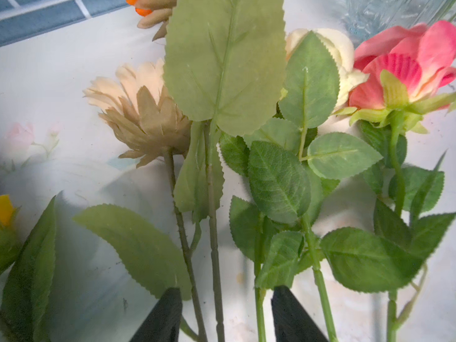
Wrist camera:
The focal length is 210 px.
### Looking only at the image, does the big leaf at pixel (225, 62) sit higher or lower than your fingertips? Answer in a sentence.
The big leaf at pixel (225, 62) is higher in the image.

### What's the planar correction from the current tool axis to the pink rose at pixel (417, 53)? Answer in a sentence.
Slide 12.3 cm right and 9.1 cm up.

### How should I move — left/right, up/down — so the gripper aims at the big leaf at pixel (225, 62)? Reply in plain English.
Needs 0.1 cm left and 8.7 cm up to point at the big leaf at pixel (225, 62).

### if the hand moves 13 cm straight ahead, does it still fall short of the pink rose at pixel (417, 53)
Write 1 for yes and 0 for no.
0

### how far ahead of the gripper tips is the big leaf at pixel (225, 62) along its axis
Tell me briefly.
Looks like 6.5 cm.

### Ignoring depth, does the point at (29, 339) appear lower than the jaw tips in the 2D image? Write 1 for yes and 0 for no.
1.

